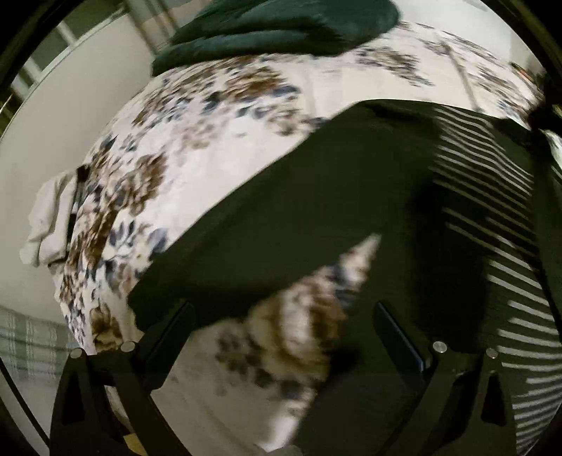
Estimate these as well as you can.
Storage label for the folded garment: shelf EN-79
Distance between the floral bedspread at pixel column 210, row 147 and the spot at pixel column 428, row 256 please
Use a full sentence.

The estimated distance from the spot at pixel column 428, row 256 to the floral bedspread at pixel column 210, row 147 is 33 cm.

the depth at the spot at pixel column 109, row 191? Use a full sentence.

Along the camera's viewing axis, the spot at pixel column 109, row 191 is 34 cm out.

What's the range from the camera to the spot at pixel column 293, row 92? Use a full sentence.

The picture puts the spot at pixel column 293, row 92 at a depth of 32 cm.

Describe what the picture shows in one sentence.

A dark long-sleeved garment and a striped dark garment lie on a floral bedspread, with black gripper fingers visible at the bottom edge.

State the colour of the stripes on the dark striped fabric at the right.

White

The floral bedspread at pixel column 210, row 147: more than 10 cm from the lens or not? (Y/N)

Y.

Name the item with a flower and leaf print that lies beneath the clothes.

A bedspread

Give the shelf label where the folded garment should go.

EN-79

